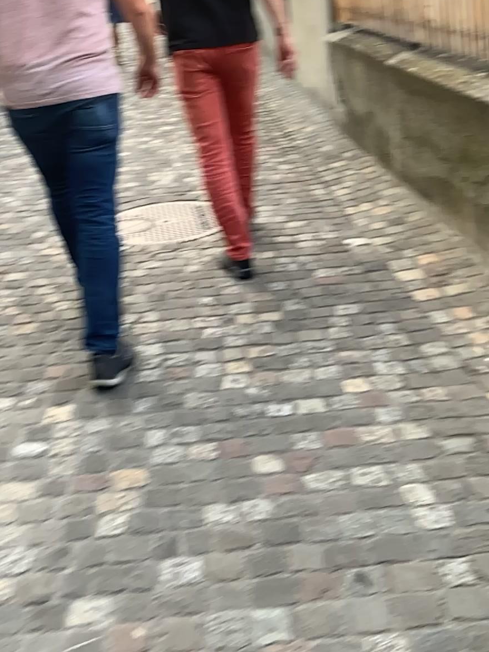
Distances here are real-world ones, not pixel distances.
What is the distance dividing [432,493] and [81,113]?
5.09 ft

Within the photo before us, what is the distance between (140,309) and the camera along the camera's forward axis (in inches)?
139

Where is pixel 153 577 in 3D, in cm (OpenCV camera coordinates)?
(-21, 58, 213)

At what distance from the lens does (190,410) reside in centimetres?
282

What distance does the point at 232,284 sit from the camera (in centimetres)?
372

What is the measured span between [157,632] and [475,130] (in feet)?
7.65

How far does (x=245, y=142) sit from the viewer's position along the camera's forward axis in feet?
12.4

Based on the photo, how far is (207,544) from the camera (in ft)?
7.31

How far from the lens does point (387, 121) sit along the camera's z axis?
4.65 meters

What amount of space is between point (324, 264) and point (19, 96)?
160 centimetres

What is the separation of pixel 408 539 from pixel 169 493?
0.63 metres

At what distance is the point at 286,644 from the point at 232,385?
1.13 meters

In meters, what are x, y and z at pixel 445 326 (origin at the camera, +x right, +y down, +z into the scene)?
(0.71, 0.00, 3.23)

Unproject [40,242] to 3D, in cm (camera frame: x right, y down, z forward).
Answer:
(-102, -41, 438)

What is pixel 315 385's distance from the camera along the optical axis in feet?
9.59

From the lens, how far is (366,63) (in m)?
4.88

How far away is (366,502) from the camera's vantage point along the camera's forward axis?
7.70ft
